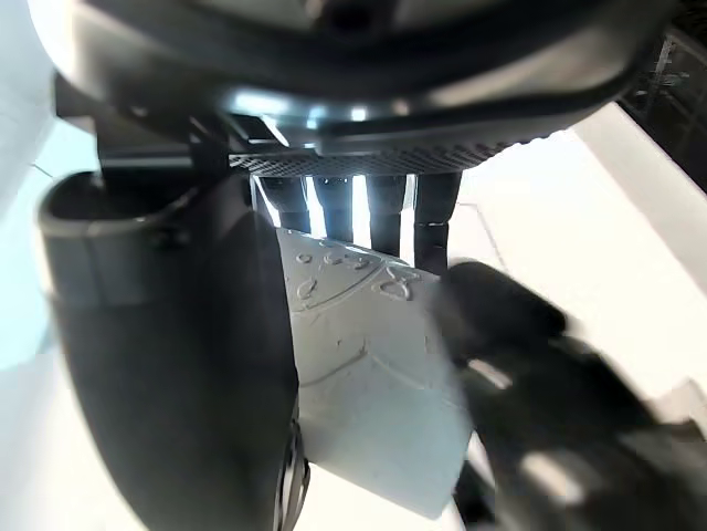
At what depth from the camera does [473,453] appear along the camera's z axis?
0.101 metres

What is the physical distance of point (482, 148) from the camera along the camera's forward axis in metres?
0.065

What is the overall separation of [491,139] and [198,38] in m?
0.048

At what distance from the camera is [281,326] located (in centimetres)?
6.5

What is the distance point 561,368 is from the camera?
0.233ft

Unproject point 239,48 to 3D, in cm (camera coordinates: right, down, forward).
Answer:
(-1.5, -2.8, 4.2)

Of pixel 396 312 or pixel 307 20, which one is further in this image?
pixel 396 312

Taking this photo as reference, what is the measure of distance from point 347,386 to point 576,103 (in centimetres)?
7.4

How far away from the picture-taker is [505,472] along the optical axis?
7.3 centimetres

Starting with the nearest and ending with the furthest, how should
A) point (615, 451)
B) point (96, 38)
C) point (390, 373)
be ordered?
point (96, 38) → point (615, 451) → point (390, 373)

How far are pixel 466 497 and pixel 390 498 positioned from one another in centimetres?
3.2

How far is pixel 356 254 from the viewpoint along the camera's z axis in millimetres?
103

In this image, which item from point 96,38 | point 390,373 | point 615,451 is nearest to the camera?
point 96,38

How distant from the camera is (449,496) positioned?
85 millimetres

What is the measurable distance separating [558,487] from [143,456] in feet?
0.241

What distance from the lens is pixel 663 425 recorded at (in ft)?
0.215

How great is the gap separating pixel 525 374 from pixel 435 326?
0.075 feet

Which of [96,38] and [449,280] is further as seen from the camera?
[449,280]

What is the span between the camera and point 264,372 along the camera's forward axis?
5.9cm

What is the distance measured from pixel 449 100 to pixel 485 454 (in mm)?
77

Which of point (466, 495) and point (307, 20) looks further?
point (466, 495)

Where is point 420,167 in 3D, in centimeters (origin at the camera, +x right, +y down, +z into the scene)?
(1.4, -2.3, 7.5)

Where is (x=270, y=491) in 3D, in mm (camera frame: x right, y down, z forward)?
(-16, 41, 62)
